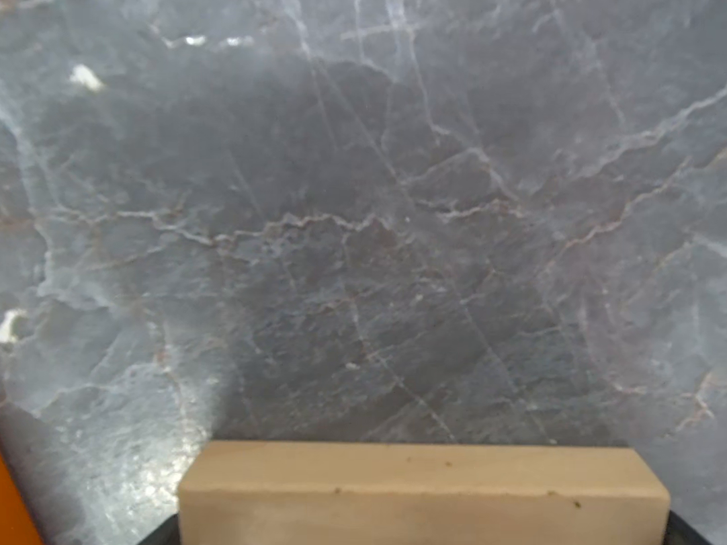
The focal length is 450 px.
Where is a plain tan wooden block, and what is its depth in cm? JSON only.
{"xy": [326, 534], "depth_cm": 8.1}
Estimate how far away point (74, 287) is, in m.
0.087
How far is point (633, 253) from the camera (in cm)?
8.8
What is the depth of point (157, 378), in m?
0.092
